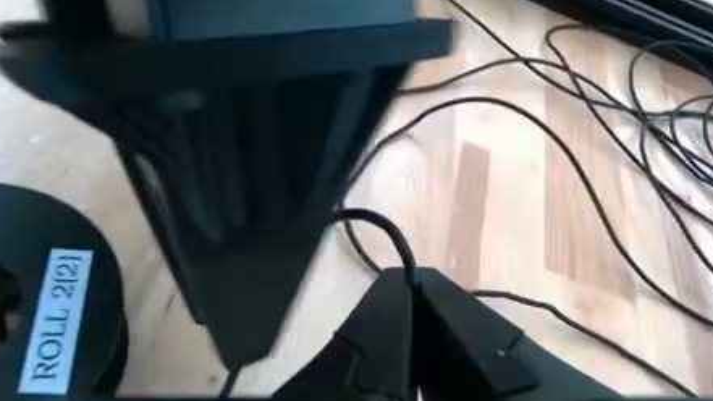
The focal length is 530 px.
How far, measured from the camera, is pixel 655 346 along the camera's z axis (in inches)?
8.19

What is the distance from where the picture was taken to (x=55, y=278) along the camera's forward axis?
125mm

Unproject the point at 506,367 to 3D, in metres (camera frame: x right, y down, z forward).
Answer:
(0.019, 0.021, 0.064)

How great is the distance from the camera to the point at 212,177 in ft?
0.275

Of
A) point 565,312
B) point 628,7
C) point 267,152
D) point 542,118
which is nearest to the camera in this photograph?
point 267,152

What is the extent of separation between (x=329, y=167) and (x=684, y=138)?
0.955 ft

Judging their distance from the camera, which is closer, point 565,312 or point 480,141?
point 565,312

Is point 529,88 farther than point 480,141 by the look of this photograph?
Yes

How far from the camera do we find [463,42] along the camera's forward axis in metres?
0.299

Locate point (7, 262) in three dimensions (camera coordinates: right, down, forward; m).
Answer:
(-0.083, 0.015, 0.124)

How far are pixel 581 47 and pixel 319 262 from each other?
0.808 ft

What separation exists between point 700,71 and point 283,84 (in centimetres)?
37.5

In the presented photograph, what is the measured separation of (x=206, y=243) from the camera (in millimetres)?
90

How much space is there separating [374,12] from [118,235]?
0.134 meters

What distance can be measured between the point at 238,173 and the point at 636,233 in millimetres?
220

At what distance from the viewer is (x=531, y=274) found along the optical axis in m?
0.212

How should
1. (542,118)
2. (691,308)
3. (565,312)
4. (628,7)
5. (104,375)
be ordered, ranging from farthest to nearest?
1. (628,7)
2. (542,118)
3. (691,308)
4. (565,312)
5. (104,375)

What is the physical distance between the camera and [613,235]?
0.239 metres

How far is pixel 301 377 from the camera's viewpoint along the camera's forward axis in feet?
0.205

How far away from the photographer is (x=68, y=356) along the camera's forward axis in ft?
0.382

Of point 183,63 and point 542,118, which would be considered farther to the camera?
point 542,118

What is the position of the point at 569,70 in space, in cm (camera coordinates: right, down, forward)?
(12.6, -7.7, 30.7)

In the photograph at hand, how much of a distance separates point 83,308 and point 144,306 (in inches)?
1.51
